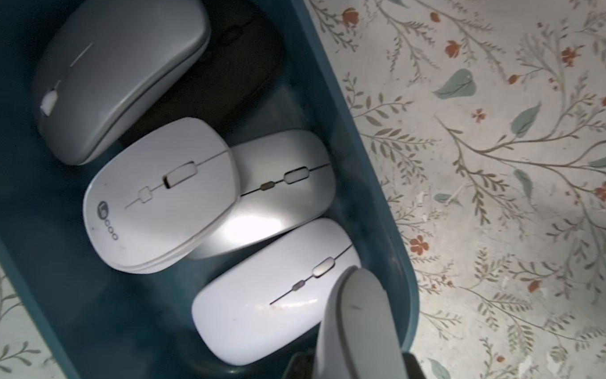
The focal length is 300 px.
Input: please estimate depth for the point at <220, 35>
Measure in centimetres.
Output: 18.3
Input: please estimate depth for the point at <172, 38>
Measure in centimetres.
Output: 15.9
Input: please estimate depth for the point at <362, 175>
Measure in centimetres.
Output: 15.3
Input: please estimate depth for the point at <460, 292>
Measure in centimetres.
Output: 21.0
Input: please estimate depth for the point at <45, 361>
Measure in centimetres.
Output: 21.6
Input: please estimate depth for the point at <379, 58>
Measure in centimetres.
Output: 20.9
